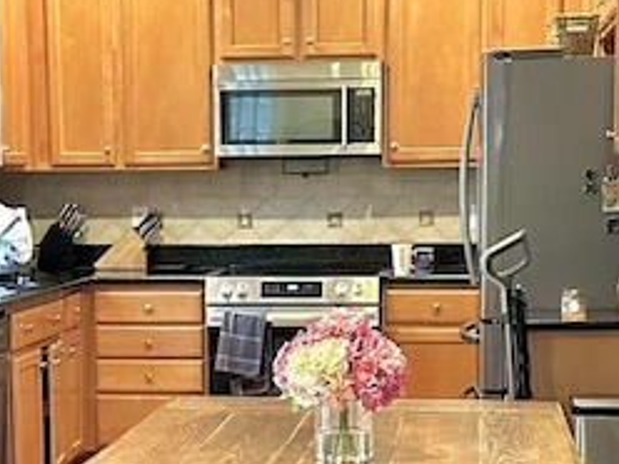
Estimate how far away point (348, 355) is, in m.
2.62
